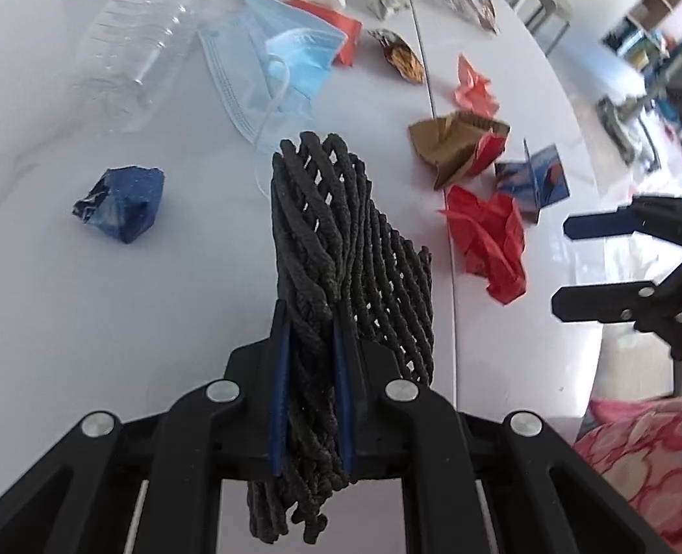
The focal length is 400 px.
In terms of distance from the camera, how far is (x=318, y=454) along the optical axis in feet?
0.359

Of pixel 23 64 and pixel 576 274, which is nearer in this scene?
pixel 23 64

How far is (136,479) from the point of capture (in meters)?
0.066

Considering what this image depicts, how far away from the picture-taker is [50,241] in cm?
18.0

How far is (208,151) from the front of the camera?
0.232 meters

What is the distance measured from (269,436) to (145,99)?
0.795ft

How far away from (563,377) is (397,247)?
0.244 m

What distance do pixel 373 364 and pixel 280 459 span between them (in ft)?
0.109

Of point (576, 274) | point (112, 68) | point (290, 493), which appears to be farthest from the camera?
point (576, 274)

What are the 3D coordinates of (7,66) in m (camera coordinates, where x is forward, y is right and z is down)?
(0.188, -0.245, -0.146)

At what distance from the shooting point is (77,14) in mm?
220

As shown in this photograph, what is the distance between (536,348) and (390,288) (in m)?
0.216

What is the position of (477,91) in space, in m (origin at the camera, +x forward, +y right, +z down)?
(0.327, 0.129, -0.165)

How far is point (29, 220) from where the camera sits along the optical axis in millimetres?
177

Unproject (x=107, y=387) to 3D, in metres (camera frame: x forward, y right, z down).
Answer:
(0.174, -0.115, 0.060)

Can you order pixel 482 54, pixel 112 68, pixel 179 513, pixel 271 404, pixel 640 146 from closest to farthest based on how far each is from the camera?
1. pixel 179 513
2. pixel 271 404
3. pixel 112 68
4. pixel 482 54
5. pixel 640 146

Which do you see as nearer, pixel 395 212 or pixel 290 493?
pixel 290 493

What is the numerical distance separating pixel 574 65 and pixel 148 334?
3.073 metres

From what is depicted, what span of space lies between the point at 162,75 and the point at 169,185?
0.091 meters

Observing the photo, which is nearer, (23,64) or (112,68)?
(112,68)

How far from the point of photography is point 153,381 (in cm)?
18.4

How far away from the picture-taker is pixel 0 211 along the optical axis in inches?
6.70

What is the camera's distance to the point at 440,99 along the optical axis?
1.078ft
